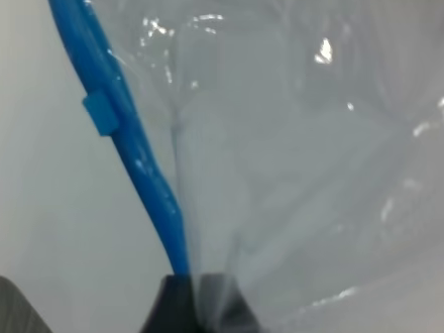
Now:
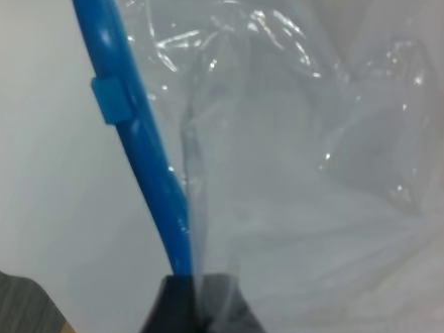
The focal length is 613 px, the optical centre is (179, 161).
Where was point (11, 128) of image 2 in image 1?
out of view
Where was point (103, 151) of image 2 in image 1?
[54, 133]
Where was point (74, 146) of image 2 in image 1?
[27, 130]
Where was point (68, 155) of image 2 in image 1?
[22, 141]
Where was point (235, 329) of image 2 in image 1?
on the gripper
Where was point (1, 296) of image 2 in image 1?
hidden
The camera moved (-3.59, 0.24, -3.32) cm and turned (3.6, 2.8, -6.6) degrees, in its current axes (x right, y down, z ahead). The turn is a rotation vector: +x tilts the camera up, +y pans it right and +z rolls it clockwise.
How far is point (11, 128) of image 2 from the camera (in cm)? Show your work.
Match in image 1: out of view, so can't triangulate
Depth by eye: about 41.7 cm
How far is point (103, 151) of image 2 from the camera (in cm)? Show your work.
Match in image 1: (54, 133)
Lens distortion: small
With the camera's turn undone = (54, 133) rotated by (-3.6, -2.8, 6.6) degrees = (25, 155)
Disparity in x = 25 - 103 = -78 px
Pixels from centre = 25 - 179 = -154 px
Depth = (focal length * move right - pixels from centre * move ahead) / disparity = (613 * (-3.59) - (-154) * (-3.32)) / (-78) = (-2200.67 - 511.28) / (-78) = -2711.95 / (-78) = 34.8 cm
